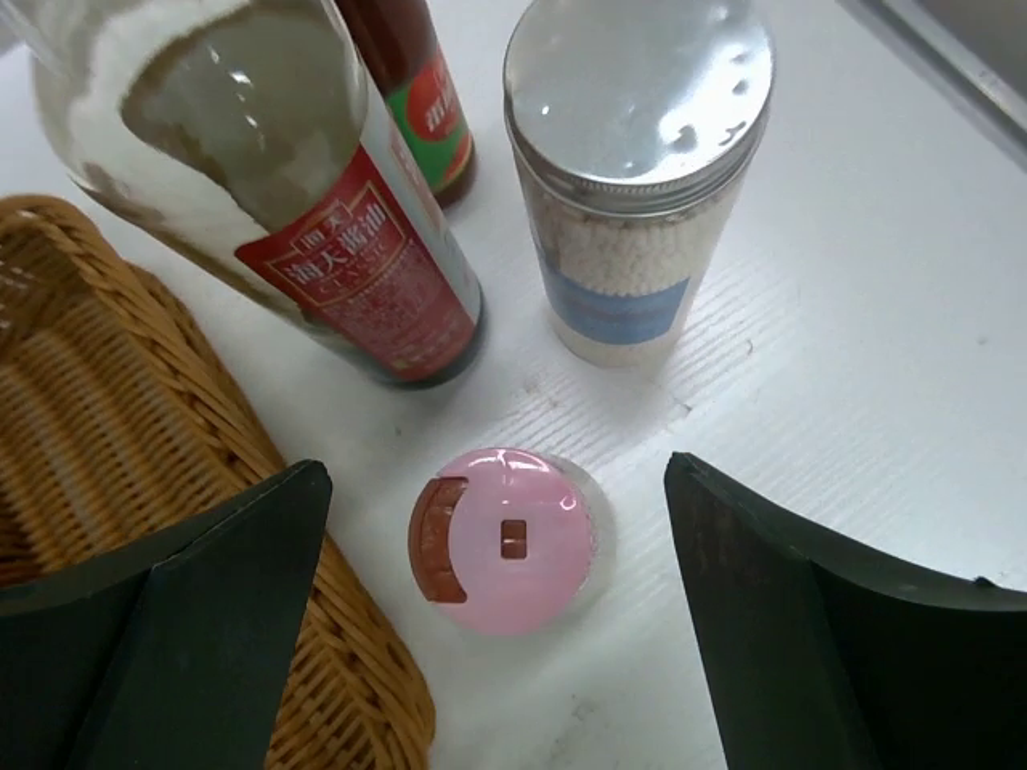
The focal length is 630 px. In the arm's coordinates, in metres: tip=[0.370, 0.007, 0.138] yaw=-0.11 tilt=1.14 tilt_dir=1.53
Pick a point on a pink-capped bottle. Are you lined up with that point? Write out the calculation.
Pink-capped bottle: pixel (506, 538)
Spot straight below the gripper: (503, 478)
Error right in the image ≈ 0.001 m
Error up in the image ≈ -0.015 m
Image right, in the arm's axes = (cos(yaw), sin(yaw)) = (cos(-0.11), sin(-0.11)) = (0.994, -0.110)
Image up, in the arm's axes = (-sin(yaw), cos(yaw)) = (0.110, 0.994)
Move = error right × image right + error up × image up = 0.001 × (0.994, -0.110) + (-0.015) × (0.110, 0.994) = (-0.001, -0.015) m
Target = tip + move = (0.370, 0.007) + (-0.001, -0.015) = (0.369, -0.008) m
Distance to move = √((-0.001)² + (-0.015)²) = 0.015 m
Lined up (within 0.02 m)? 0.015 < 0.02, so yes
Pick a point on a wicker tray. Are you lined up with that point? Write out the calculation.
Wicker tray: pixel (145, 417)
Spot straight below the gripper: (503, 478)
Error right in the image ≈ -0.183 m
Error up in the image ≈ 0.044 m
Image right, in the arm's axes = (cos(yaw), sin(yaw)) = (cos(-0.11), sin(-0.11)) = (0.994, -0.110)
Image up, in the arm's axes = (-sin(yaw), cos(yaw)) = (0.110, 0.994)
Move = error right × image right + error up × image up = -0.183 × (0.994, -0.110) + 0.044 × (0.110, 0.994) = (-0.177, 0.064) m
Target = tip + move = (0.370, 0.007) + (-0.177, 0.064) = (0.193, 0.071) m
Distance to move = √((-0.177)² + 0.064²) = 0.188 m
Lined up (within 0.02 m)? 0.188 ≥ 0.02, so no
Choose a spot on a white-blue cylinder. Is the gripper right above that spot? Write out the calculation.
White-blue cylinder: pixel (633, 177)
Spot straight below the gripper: (503, 478)
Error right in the image ≈ 0.035 m
Error up in the image ≈ 0.054 m
Image right, in the arm's axes = (cos(yaw), sin(yaw)) = (cos(-0.11), sin(-0.11)) = (0.994, -0.110)
Image up, in the arm's axes = (-sin(yaw), cos(yaw)) = (0.110, 0.994)
Move = error right × image right + error up × image up = 0.035 × (0.994, -0.110) + 0.054 × (0.110, 0.994) = (0.041, 0.050) m
Target = tip + move = (0.370, 0.007) + (0.041, 0.050) = (0.411, 0.057) m
Distance to move = √(0.041² + 0.050²) = 0.065 m
Lined up (within 0.02 m)? 0.065 ≥ 0.02, so no
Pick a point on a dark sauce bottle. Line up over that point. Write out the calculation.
Dark sauce bottle: pixel (414, 97)
Spot straight below the gripper: (503, 478)
Error right in the image ≈ -0.036 m
Error up in the image ≈ 0.141 m
Image right, in the arm's axes = (cos(yaw), sin(yaw)) = (cos(-0.11), sin(-0.11)) = (0.994, -0.110)
Image up, in the arm's axes = (-sin(yaw), cos(yaw)) = (0.110, 0.994)
Move = error right × image right + error up × image up = -0.036 × (0.994, -0.110) + 0.141 × (0.110, 0.994) = (-0.020, 0.144) m
Target = tip + move = (0.370, 0.007) + (-0.020, 0.144) = (0.350, 0.151) m
Distance to move = √((-0.020)² + 0.144²) = 0.145 m
Already lined up (within 0.02 m)? 0.145 ≥ 0.02, so no
